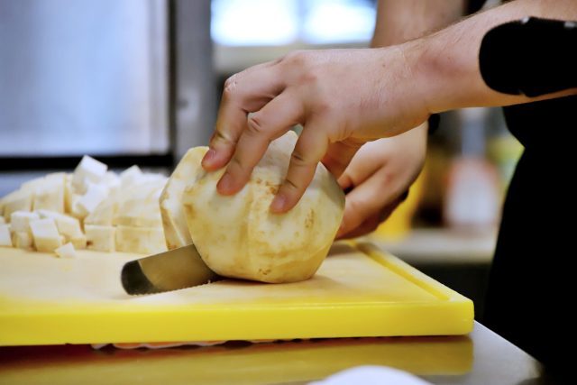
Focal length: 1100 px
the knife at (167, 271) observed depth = 81 centimeters.
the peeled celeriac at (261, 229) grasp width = 12 centimeters.
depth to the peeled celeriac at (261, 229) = 81 centimeters.
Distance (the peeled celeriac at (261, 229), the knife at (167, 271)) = 8 centimeters.
